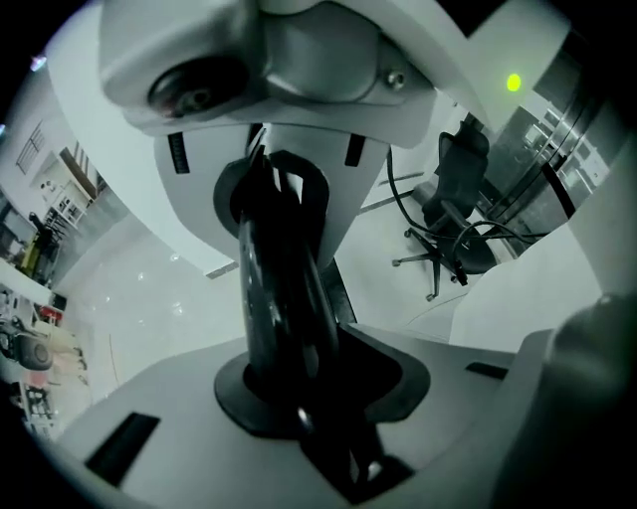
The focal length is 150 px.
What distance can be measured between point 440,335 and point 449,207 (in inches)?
38.93

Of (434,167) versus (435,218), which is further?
(434,167)

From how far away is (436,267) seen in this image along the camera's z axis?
1037 millimetres

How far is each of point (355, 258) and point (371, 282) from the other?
23.0cm

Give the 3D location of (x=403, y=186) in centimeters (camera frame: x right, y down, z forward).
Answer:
(93.4, -73.0, 145.4)

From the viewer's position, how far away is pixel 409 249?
128.7 centimetres

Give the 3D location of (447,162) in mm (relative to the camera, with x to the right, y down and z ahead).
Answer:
(857, -602, 730)

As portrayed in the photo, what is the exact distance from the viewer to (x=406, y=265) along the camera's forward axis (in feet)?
3.931

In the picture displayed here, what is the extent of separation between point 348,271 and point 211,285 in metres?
1.069

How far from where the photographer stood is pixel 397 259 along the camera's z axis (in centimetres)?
118.0

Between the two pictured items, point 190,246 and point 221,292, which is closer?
point 190,246

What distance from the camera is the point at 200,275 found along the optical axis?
3.338 feet

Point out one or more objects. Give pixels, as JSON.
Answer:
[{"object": "black frame tube", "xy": [283, 289]}, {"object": "black office chair", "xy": [453, 224]}, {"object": "white chair fitting", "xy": [198, 189]}]

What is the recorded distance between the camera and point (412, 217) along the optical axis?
152.0 centimetres

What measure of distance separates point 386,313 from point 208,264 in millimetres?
1308

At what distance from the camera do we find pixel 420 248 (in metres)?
1.302

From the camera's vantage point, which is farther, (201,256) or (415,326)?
(415,326)

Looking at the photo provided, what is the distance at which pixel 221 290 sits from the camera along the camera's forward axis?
0.983 meters
